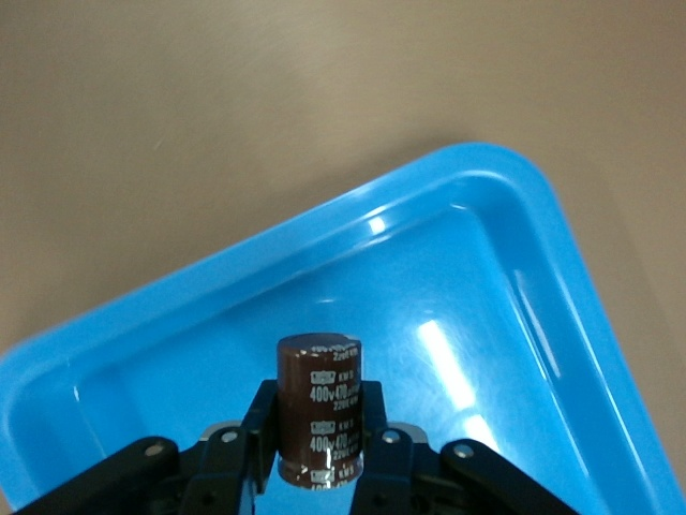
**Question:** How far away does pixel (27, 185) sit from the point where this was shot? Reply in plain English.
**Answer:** 19.8 centimetres or so.

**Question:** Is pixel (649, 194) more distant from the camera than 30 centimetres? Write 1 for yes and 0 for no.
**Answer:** 0

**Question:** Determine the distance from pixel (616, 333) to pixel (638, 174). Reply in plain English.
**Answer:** roughly 8.0 centimetres

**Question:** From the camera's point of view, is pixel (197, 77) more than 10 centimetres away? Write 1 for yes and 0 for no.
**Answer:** 1

